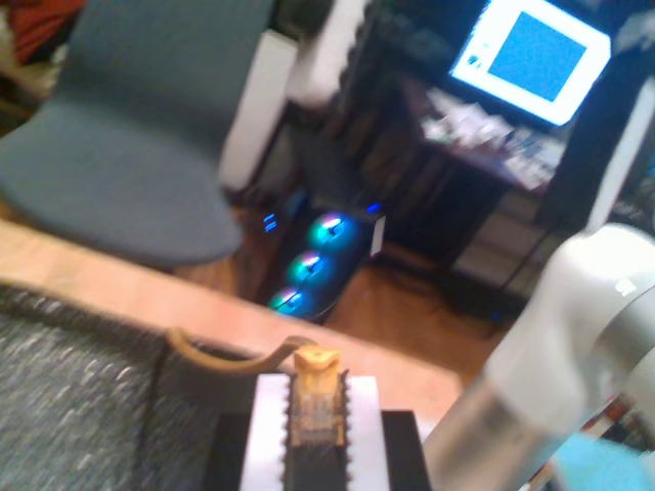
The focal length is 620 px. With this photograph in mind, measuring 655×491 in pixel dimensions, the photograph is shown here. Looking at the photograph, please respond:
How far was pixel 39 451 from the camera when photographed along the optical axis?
403mm

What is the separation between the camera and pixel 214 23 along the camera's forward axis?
1423 millimetres

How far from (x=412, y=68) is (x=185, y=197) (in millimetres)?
1264

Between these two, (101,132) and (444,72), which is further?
(444,72)

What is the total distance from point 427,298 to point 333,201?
1001 millimetres

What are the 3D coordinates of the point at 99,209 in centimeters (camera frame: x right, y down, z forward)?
(-44.6, -8.0, 122.3)

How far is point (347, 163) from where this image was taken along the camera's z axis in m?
2.065

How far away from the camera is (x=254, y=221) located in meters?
2.242

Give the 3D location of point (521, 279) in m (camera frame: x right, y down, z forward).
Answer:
(0.830, 0.127, 2.698)

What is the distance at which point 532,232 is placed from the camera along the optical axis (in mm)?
2579

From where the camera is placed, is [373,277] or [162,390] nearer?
[162,390]

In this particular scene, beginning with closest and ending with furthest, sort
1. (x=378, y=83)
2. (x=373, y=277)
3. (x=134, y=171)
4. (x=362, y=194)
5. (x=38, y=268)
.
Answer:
1. (x=38, y=268)
2. (x=134, y=171)
3. (x=362, y=194)
4. (x=378, y=83)
5. (x=373, y=277)

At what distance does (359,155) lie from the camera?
2.305 meters

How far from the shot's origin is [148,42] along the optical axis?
1.410 m

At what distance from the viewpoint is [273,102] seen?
2225 millimetres

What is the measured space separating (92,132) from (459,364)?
1.527 metres

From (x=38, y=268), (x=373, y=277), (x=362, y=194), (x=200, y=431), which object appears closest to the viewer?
(x=200, y=431)

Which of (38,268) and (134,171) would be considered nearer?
(38,268)

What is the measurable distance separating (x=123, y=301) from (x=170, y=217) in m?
0.672

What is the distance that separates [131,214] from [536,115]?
1.348m

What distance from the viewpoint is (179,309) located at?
692mm

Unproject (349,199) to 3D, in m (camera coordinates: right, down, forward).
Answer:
(0.061, -0.148, 1.829)

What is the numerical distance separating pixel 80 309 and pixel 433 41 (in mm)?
2055
